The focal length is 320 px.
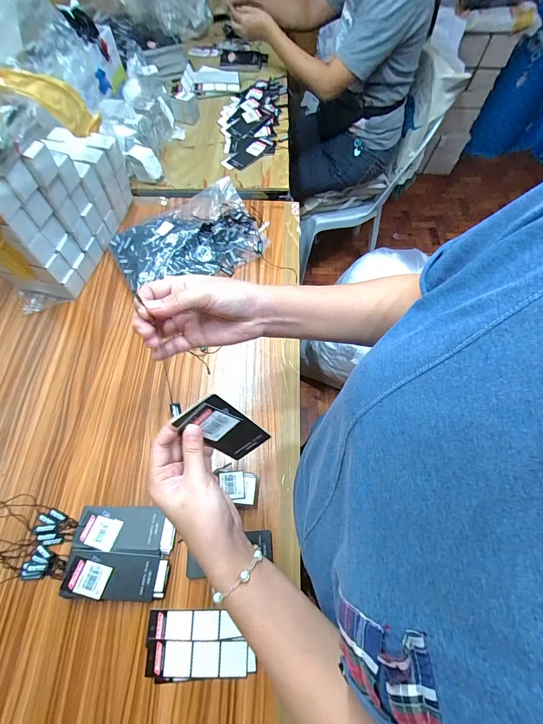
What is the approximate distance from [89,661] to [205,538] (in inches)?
12.11

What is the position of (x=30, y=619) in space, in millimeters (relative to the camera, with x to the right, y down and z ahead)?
(-302, 323, 408)

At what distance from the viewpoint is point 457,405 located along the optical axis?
182 mm

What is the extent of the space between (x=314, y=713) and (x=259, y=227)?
69.2 centimetres

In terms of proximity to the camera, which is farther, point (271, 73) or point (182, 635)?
point (271, 73)

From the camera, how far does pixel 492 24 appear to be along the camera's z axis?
1.559 metres

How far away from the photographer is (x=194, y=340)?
324 mm

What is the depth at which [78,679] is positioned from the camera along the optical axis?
1.270ft

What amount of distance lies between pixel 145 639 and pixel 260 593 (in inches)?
9.81

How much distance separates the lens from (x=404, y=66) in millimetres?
909

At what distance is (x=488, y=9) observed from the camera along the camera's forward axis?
5.027 feet

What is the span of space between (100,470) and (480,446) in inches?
19.36

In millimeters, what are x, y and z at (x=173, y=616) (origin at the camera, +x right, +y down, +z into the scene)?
(-123, 317, 405)

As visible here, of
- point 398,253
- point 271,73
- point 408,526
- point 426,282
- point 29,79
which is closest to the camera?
point 408,526

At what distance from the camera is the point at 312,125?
48.25 inches

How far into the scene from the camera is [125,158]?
2.203ft

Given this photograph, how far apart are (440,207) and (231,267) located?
78.69 inches

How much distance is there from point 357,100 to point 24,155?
98.1 centimetres

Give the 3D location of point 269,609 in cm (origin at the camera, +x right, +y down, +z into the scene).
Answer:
(-0.2, 19.6, 25.7)

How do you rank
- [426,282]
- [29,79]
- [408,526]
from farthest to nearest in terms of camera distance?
[29,79] > [426,282] > [408,526]

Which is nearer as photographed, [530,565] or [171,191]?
[530,565]

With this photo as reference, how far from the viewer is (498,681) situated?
12.7 centimetres

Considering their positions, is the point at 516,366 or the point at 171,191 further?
the point at 171,191
